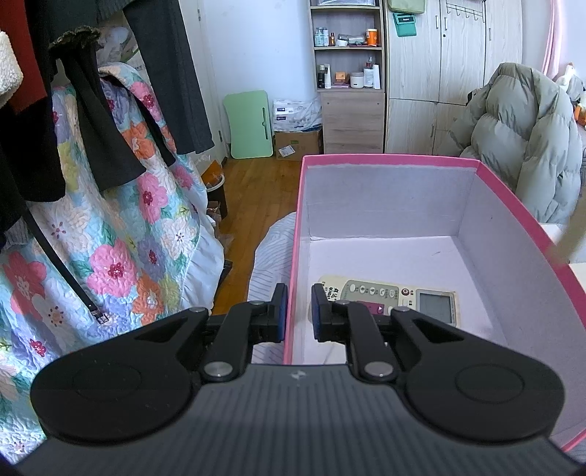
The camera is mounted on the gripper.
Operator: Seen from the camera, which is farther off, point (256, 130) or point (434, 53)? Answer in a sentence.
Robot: Of the two, point (256, 130) and point (434, 53), the farther is point (256, 130).
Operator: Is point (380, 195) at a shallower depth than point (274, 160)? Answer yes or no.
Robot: yes
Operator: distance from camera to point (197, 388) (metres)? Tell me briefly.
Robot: Along the camera's viewing axis, point (197, 388) is 0.05 m out.
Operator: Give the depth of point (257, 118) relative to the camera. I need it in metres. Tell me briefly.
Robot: Point (257, 118) has a depth from the camera of 2.18 m.
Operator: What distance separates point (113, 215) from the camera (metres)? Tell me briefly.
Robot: Judging by eye, point (113, 215) is 0.64 m from the camera.
